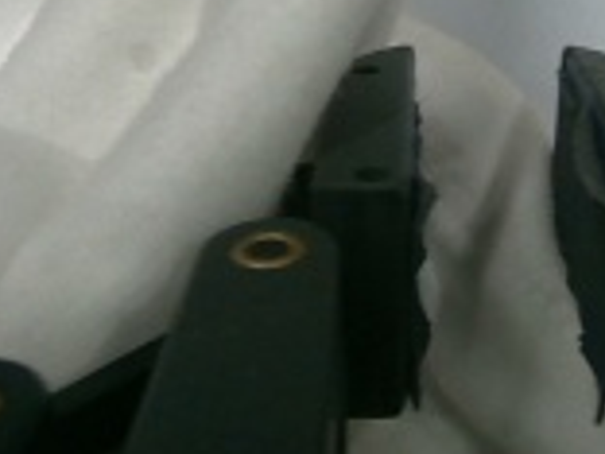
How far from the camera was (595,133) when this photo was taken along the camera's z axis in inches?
3.42

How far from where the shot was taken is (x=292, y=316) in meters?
0.069

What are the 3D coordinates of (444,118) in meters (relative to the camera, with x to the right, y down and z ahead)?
(0.018, -0.013, 0.102)

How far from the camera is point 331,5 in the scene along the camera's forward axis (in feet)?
0.325

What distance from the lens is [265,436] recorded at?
5.9cm

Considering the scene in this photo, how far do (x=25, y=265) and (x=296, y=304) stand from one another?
0.119ft

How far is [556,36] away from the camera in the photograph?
0.382ft

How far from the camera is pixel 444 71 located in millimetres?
104

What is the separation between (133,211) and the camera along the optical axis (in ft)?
0.297

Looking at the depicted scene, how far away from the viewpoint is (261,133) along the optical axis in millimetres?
93

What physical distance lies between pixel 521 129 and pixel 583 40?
0.026 metres

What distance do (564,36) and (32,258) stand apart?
2.98 inches

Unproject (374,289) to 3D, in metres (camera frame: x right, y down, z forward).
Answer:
(0.007, 0.006, 0.080)

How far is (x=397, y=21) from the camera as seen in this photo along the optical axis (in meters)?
0.109

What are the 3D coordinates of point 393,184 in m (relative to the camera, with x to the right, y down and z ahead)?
(0.009, -0.004, 0.080)
